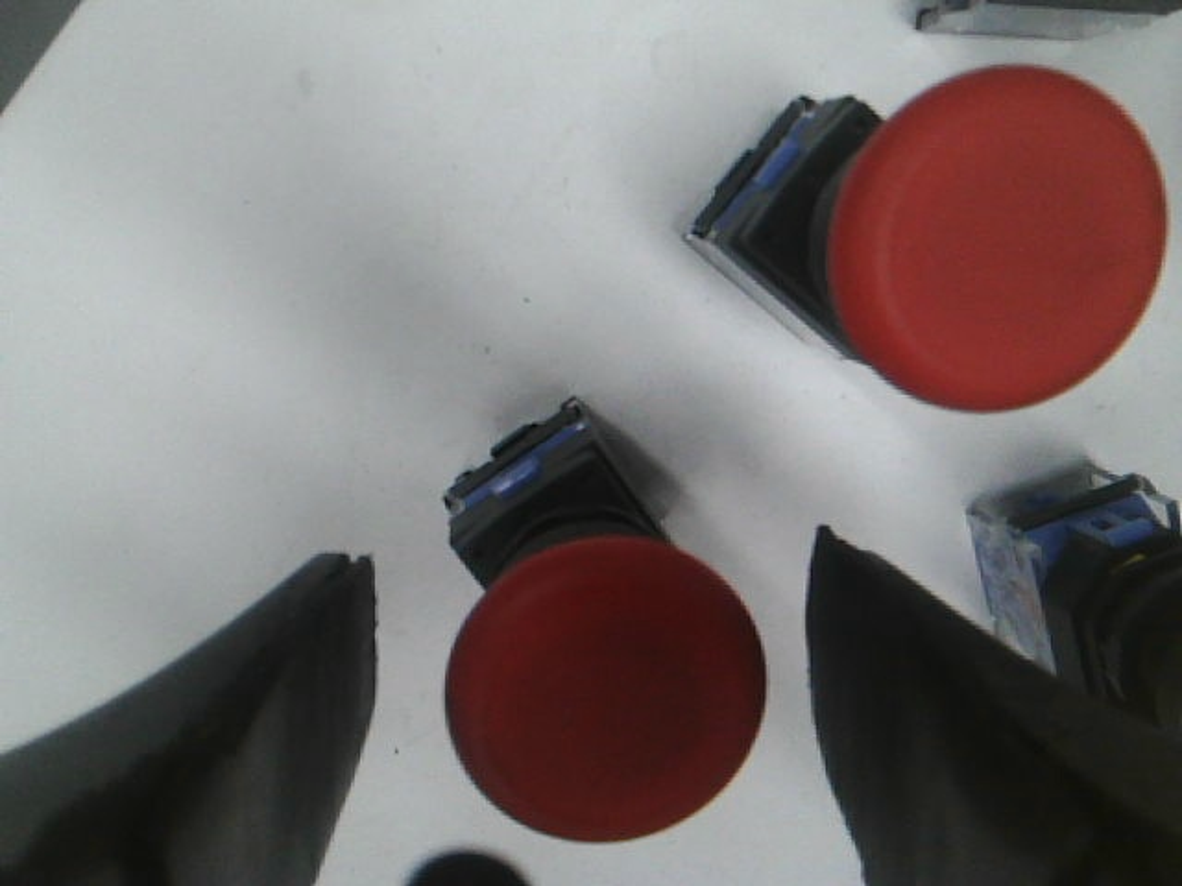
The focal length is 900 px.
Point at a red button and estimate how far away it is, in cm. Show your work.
Position in the image: (604, 672)
Edge pixels: (447, 689), (763, 689)
Apparent size = 763 - 447 = 316 px
Actual size: about 3.8 cm
Distance = focal length * actual size / apparent size = 900 * 3.8 / 316 = 10.8 cm
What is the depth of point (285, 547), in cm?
17.5
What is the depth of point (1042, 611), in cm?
17.1
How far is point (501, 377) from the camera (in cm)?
17.4
